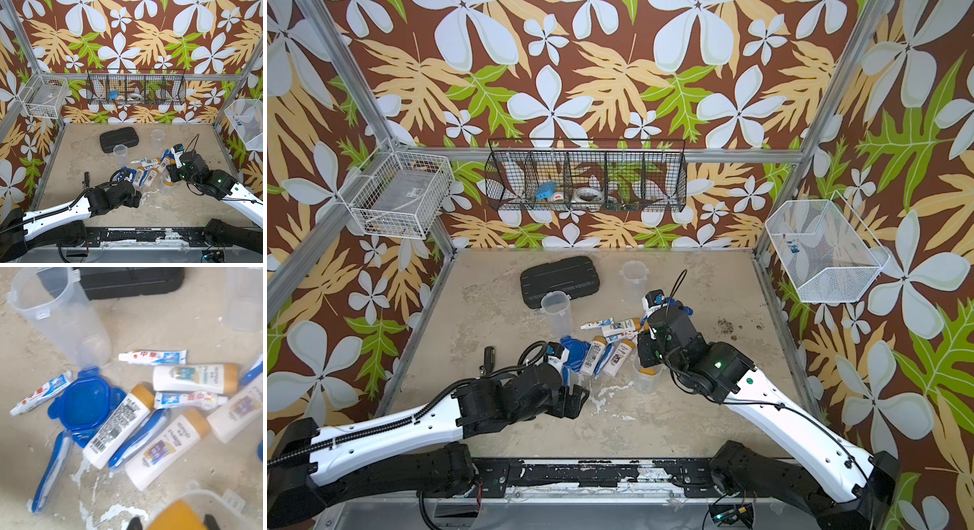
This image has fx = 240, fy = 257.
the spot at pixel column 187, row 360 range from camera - 366 mm
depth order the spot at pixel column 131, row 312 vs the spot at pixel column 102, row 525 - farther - the spot at pixel column 131, row 312
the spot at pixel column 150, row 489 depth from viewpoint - 322 mm
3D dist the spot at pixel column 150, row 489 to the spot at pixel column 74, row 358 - 209 mm
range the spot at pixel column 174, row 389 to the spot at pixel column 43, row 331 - 184 mm
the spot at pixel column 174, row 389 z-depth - 337 mm
